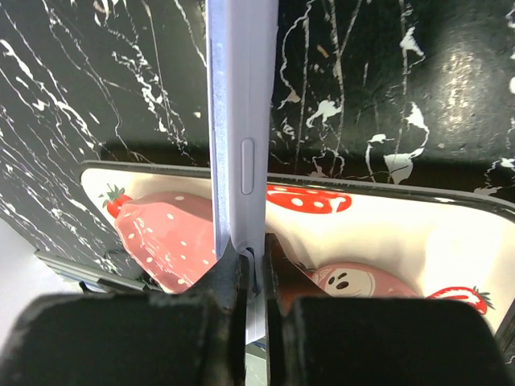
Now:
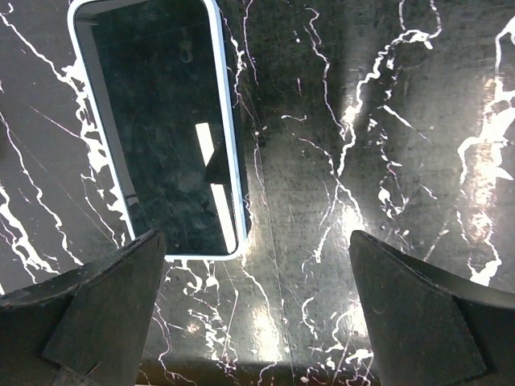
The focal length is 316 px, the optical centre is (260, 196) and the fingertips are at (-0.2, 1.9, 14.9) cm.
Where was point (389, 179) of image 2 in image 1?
out of view
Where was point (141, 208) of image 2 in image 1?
out of view
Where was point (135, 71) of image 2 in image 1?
out of view
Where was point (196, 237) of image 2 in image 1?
out of view
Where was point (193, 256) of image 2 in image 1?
out of view
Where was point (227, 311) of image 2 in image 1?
[149, 47]
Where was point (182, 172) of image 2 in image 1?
out of view
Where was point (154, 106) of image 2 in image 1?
out of view
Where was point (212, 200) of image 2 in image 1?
out of view
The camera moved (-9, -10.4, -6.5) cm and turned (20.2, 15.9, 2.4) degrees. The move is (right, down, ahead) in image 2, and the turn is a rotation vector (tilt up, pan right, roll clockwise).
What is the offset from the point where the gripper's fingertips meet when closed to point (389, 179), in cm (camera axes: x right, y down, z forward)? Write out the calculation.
In image 1: out of view, so can't triangulate
Depth by eye ~ 17.4 cm
Right of the camera = (x - centre x) * depth / focal length = (389 - 260) * 17.4 / 316 = 7.1 cm
Down from the camera = (y - centre y) * depth / focal length = (179 - 196) * 17.4 / 316 = -0.9 cm
From the fingertips = (right, down, depth) - fingertips = (7.1, -0.9, 17.4) - (-0.2, 1.9, 14.9) = (7.3, -2.8, 2.5) cm
Is that point where the fingertips would close? no
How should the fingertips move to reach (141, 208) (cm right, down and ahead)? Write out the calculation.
In image 1: out of view, so can't triangulate
Depth by eye ~ 19.4 cm
Right of the camera = (x - centre x) * depth / focal length = (141 - 260) * 19.4 / 316 = -7.3 cm
Down from the camera = (y - centre y) * depth / focal length = (208 - 196) * 19.4 / 316 = 0.7 cm
From the fingertips = (right, down, depth) - fingertips = (-7.3, 0.7, 19.4) - (-0.2, 1.9, 14.9) = (-7.1, -1.2, 4.5) cm
Is that point where the fingertips would close? no
